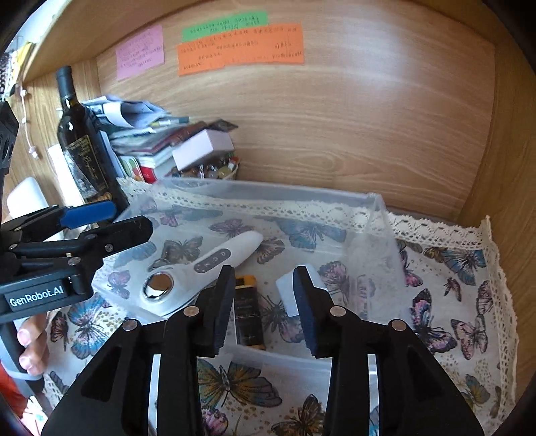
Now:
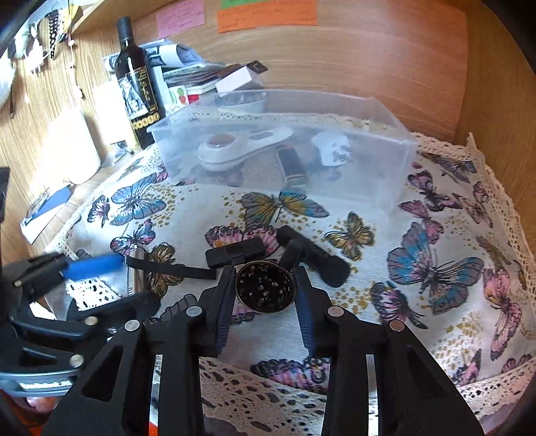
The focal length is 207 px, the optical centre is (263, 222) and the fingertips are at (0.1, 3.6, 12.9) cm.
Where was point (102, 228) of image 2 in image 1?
[65, 353]
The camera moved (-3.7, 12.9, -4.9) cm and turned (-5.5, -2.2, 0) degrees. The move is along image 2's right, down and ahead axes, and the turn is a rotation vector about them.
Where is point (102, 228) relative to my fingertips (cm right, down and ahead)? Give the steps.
Same point in image 1: (65, 353)
Lens distortion: too large to triangulate
Estimated depth ≈ 18.3 cm
Right of the camera ≈ -18.3 cm
Down from the camera ≈ 0.7 cm
From the fingertips = (right, down, depth) - fingertips = (-18.3, 0.7, 18.3) - (0.1, 3.6, 12.9) = (-18.4, -2.9, 5.4) cm
If I closed now, would that point be between the fingertips? no
